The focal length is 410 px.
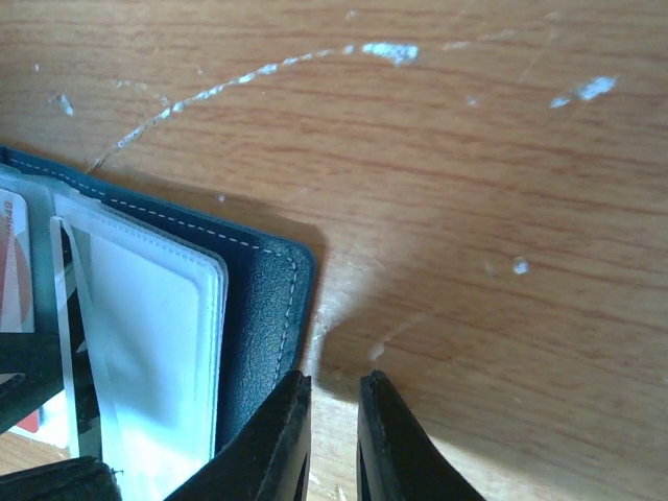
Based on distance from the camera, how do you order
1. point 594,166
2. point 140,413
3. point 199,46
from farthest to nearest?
1. point 140,413
2. point 199,46
3. point 594,166

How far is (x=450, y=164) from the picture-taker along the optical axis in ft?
0.253

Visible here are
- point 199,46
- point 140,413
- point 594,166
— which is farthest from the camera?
point 140,413

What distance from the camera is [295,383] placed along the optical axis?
0.080m

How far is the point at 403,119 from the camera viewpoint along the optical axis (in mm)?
78

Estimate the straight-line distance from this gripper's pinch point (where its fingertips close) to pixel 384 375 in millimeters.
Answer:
15

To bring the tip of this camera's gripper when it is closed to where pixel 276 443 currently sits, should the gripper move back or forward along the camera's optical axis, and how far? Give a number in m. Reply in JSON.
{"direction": "back", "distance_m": 0.036}

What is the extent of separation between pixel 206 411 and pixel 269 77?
0.082 metres

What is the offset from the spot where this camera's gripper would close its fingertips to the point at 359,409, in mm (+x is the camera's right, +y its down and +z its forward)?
(5, 5, 1)

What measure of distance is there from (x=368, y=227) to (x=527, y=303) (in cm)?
3.4

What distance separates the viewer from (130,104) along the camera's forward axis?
102 mm

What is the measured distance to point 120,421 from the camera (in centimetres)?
12.0

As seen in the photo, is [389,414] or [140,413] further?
[140,413]

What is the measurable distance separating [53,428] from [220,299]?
0.373ft

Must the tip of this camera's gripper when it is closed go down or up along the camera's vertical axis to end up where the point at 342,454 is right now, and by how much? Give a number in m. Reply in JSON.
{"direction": "down", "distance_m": 0.021}

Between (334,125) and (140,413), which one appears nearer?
(334,125)

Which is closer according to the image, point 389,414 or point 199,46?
point 389,414

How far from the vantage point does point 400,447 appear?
5.9cm

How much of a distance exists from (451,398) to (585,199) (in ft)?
0.160

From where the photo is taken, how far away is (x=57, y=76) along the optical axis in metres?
0.109

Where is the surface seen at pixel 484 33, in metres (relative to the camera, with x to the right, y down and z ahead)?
(0.026, -0.037, 0.070)

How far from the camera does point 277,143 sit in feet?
0.294

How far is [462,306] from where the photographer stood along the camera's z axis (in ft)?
0.273

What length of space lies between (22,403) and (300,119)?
0.115 meters

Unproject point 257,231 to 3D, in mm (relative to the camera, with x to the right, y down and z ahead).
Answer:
(-18, -4, 97)

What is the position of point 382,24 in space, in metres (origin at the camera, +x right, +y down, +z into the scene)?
(0.009, -0.042, 0.075)

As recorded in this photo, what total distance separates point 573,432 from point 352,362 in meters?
0.048
